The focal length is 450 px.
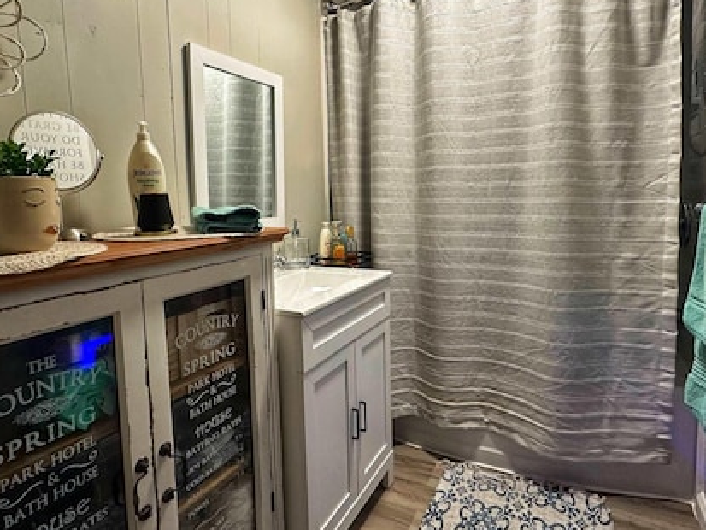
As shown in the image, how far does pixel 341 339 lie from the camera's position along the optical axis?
144cm

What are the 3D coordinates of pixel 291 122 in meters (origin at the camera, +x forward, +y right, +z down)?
(1.88, -0.26, -0.62)

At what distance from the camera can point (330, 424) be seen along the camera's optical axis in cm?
142

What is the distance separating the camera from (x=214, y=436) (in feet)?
3.76

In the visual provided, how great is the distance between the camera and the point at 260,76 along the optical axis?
1.65 m

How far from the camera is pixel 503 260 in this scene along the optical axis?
1.79m

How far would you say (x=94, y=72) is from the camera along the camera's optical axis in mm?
1135

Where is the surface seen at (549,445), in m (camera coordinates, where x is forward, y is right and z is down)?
(1.78, 0.76, 0.69)

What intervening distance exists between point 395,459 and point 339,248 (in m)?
0.98

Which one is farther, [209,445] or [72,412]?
[209,445]

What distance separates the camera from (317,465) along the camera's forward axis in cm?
136

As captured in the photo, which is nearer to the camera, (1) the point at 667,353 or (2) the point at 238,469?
(2) the point at 238,469

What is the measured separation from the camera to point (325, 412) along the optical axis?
1.39m

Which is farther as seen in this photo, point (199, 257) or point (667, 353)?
point (667, 353)

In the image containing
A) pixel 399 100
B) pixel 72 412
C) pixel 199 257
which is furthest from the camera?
pixel 399 100

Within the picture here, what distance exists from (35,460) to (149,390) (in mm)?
203

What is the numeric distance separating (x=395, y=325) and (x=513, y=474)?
2.53 feet

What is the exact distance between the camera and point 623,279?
161 cm

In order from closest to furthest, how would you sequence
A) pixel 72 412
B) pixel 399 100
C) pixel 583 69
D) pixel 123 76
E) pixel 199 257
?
1. pixel 72 412
2. pixel 199 257
3. pixel 123 76
4. pixel 583 69
5. pixel 399 100

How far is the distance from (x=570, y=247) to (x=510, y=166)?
1.23 ft

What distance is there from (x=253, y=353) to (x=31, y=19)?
0.95 metres

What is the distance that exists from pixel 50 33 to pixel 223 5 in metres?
0.63

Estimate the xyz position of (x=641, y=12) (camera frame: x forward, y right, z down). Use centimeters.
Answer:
(147, 98, -86)
